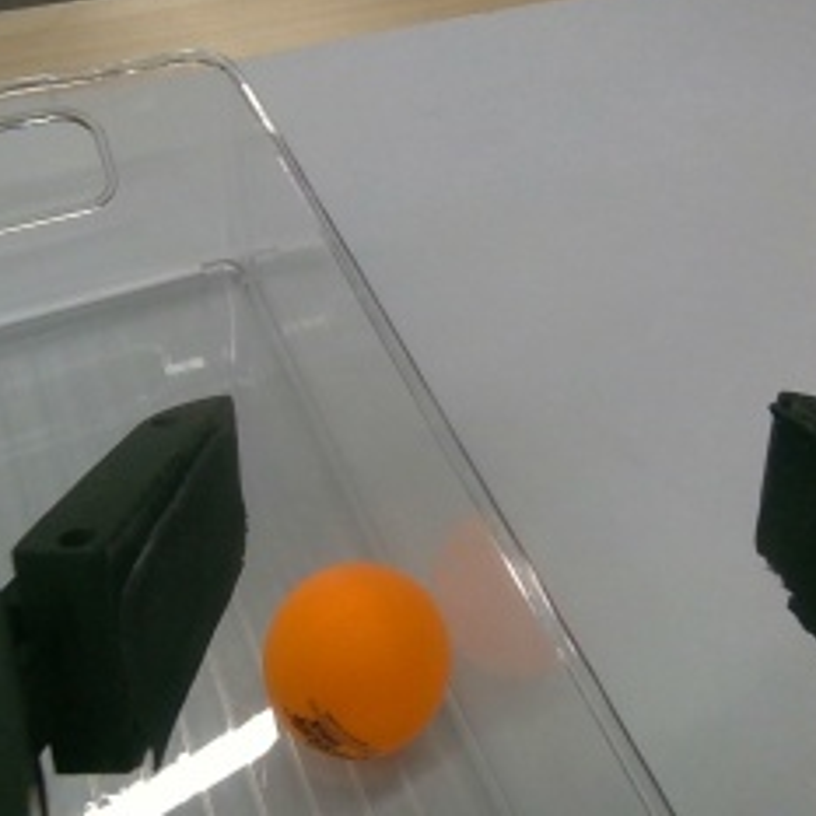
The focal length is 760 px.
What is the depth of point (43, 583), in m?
0.065
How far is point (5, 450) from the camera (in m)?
0.211
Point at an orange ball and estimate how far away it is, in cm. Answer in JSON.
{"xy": [358, 660], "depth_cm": 15.2}
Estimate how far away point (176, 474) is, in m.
0.079
